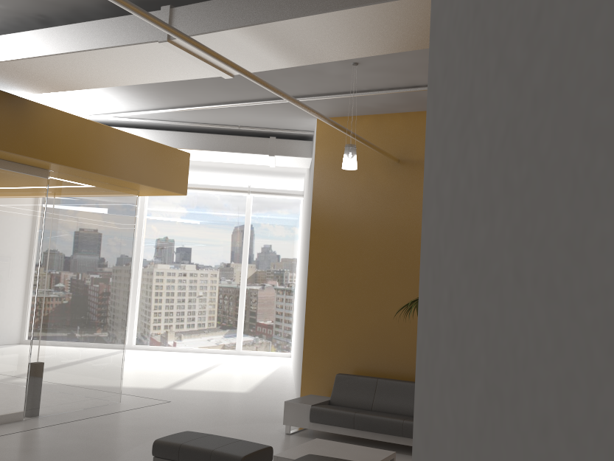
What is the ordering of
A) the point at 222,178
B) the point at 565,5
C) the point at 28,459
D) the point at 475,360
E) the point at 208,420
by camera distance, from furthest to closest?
the point at 222,178 > the point at 208,420 > the point at 28,459 > the point at 475,360 > the point at 565,5

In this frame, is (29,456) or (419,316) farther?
(29,456)

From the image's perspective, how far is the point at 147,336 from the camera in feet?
57.7

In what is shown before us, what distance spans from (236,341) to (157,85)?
10059 mm

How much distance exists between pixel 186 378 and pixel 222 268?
5.21 m

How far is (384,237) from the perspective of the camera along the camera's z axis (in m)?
9.31

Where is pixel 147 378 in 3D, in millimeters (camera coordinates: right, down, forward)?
(-3044, 2834, 12688)

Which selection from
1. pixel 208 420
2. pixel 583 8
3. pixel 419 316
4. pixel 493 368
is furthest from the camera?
pixel 208 420

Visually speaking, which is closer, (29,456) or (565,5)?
(565,5)

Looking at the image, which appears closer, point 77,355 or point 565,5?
point 565,5

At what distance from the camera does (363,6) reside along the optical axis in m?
4.91

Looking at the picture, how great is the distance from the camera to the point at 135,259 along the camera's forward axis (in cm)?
1774

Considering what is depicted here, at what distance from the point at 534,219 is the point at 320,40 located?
16.1 feet

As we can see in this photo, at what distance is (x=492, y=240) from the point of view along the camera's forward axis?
1.17 m

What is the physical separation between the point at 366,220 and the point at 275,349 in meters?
9.05

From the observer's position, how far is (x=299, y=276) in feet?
47.1

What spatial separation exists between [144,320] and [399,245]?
10375 millimetres

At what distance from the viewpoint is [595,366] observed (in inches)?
29.8

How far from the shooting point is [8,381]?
27.7ft

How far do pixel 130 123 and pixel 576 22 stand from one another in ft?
35.9

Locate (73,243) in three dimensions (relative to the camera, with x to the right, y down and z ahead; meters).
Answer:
(-3.28, 0.17, 9.30)

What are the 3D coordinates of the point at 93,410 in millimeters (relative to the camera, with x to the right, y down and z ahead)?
(-3043, 2561, 9481)

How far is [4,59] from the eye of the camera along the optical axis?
6.78 m
